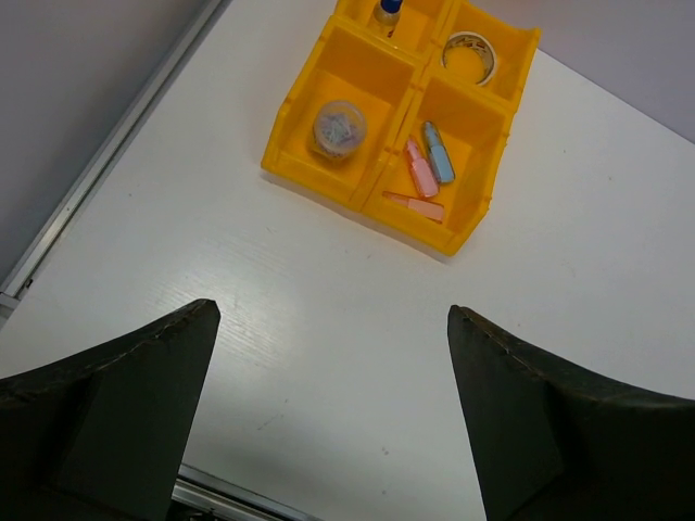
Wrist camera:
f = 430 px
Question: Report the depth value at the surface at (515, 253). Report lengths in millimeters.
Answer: 544 mm.

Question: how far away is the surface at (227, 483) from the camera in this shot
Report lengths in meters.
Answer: 0.41 m.

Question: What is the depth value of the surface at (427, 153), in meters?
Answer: 0.54 m.

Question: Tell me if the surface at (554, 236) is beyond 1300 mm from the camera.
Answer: No.

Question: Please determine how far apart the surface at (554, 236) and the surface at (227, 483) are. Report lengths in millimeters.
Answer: 490 mm.

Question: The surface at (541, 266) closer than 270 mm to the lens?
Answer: No.

